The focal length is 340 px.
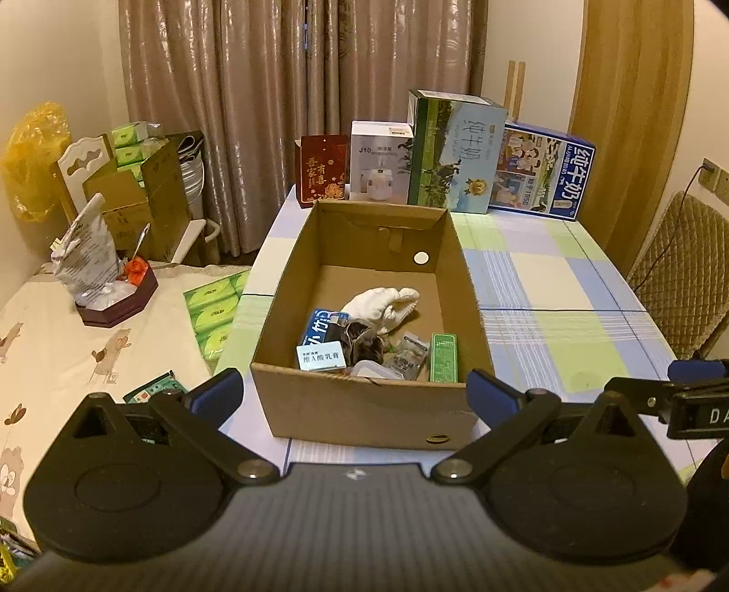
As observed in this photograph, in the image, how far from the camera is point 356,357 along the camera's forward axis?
40.4 centimetres

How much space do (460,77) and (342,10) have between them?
63.6 cm

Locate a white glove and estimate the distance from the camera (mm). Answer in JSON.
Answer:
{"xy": [381, 303], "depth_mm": 462}

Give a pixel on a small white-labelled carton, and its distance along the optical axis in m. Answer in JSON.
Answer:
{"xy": [320, 356], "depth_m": 0.287}

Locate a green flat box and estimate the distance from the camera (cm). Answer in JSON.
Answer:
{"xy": [443, 358], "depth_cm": 37.0}

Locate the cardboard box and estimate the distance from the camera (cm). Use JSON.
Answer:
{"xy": [365, 410], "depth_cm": 29.4}

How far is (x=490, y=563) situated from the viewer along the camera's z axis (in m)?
0.035

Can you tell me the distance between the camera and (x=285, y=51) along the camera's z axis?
127.3 cm

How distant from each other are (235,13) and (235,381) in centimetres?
171.0

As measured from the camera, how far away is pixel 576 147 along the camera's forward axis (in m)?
0.667

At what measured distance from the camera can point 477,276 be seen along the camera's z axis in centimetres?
59.9

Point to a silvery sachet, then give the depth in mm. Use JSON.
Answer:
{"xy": [406, 358], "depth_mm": 420}

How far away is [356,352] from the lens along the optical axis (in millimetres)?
404

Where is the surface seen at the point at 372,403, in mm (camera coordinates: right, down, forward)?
(15, 101, 286)

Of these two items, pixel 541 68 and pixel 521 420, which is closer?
pixel 521 420

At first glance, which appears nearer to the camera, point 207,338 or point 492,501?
point 492,501

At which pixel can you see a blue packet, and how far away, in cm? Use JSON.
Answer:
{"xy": [319, 329], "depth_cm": 44.0}

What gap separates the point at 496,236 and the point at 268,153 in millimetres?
1321

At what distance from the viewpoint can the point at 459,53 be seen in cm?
126.0

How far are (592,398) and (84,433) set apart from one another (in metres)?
0.540

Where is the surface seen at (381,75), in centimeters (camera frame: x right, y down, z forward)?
(12.1, -98.7, 135.8)

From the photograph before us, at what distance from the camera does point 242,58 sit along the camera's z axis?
126.9 centimetres

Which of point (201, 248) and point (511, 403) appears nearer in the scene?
point (511, 403)
